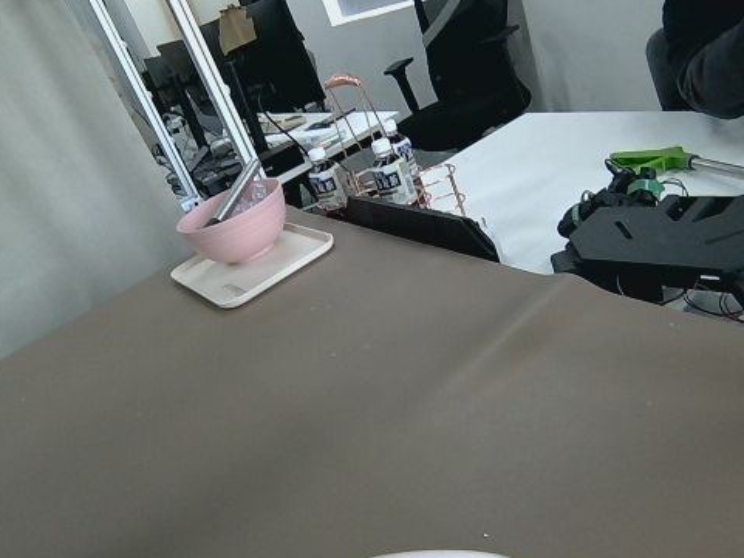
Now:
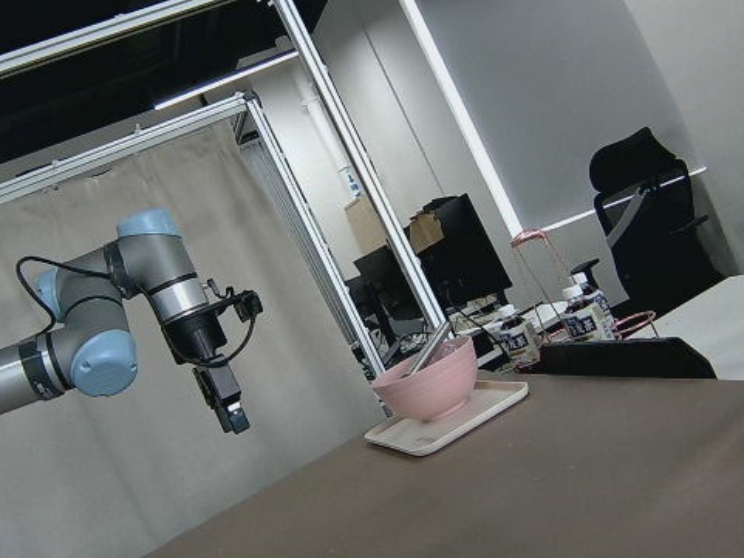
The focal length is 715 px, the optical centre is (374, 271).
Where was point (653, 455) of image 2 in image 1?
[436, 344]
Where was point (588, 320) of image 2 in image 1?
[394, 176]
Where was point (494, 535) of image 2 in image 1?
[293, 416]
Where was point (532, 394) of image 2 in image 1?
[336, 249]
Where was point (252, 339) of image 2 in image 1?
[43, 147]
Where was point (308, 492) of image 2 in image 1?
[114, 335]
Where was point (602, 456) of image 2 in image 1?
[393, 338]
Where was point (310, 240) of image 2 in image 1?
[104, 35]
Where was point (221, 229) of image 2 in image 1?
out of view
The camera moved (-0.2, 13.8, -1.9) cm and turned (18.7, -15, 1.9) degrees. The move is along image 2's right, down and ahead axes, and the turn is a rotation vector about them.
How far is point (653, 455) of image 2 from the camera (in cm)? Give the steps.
In image 1: (436, 344)
Lens distortion: small
Without the rotation = (436, 344) rotated by (-18.7, 15, -1.9) degrees = (659, 606)
Parallax in y = 606 − 455 = 151 px
Pixels from centre = 606 − 271 = 335 px
Depth = (focal length × move down − pixels from centre × move ahead) / parallax = (715 × 13.8 − 335 × (-1.9)) / 151 = (9867 − (-636.5)) / 151 = 10503.5 / 151 = 69.6 cm
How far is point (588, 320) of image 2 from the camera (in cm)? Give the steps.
In image 1: (394, 176)
Lens distortion: small
Without the rotation = (394, 176) rotated by (-18.7, 15, -1.9) degrees = (591, 410)
Parallax in y = 410 − 320 = 90 px
Pixels from centre = 410 − 271 = 139 px
Depth = (focal length × move down − pixels from centre × move ahead) / parallax = (715 × 13.8 − 139 × (-1.9)) / 90 = (9867 − (-264.1)) / 90 = 10131.1 / 90 = 112.6 cm
